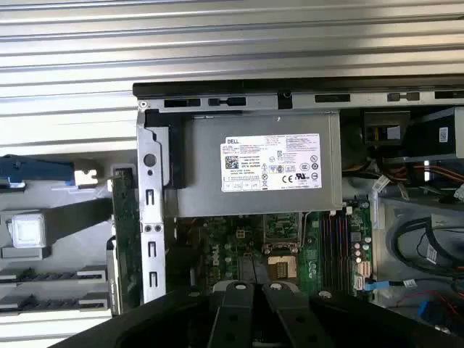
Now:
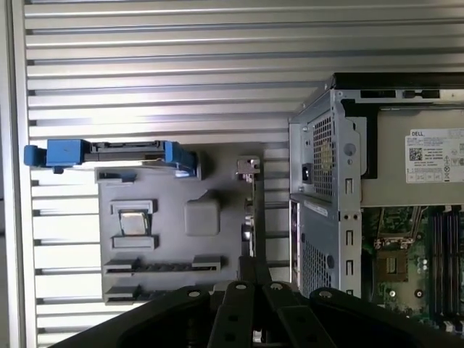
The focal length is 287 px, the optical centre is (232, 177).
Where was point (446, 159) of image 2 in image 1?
[264, 167]
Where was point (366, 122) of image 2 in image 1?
[168, 132]
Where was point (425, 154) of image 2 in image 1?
[242, 161]
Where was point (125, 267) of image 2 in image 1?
[10, 278]
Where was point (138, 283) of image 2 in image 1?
[30, 292]
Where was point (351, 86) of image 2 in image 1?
[152, 96]
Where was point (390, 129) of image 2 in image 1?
[204, 137]
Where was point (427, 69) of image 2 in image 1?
[317, 71]
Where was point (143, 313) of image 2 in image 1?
on the gripper
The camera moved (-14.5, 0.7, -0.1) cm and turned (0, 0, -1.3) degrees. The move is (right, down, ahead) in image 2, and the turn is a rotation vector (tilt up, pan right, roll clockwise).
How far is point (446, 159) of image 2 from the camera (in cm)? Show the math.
In image 1: (264, 167)
Lens distortion: small
Corrected for the turn = (264, 167) rotated by (0, 0, 1.3) degrees = (264, 168)
Parallax in x = 264 - 446 = -182 px
Pixels from centre = 264 - 232 = 32 px
Depth = (focal length * move right - pixels from centre * move ahead) / parallax = (287 * (-14.5) - 32 * (-0.1)) / (-182) = (-4161.5 - (-3.2)) / (-182) = -4158.3 / (-182) = 22.8 cm
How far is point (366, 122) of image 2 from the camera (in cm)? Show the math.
In image 1: (168, 132)
Lens distortion: small
Corrected for the turn = (168, 132) rotated by (0, 0, 1.3) degrees = (169, 131)
Parallax in x = 169 - 366 = -197 px
Pixels from centre = 169 - 232 = -63 px
Depth = (focal length * move right - pixels from centre * move ahead) / parallax = (287 * (-14.5) - (-63) * (-0.1)) / (-197) = (-4161.5 - 6.3) / (-197) = -4167.8 / (-197) = 21.2 cm
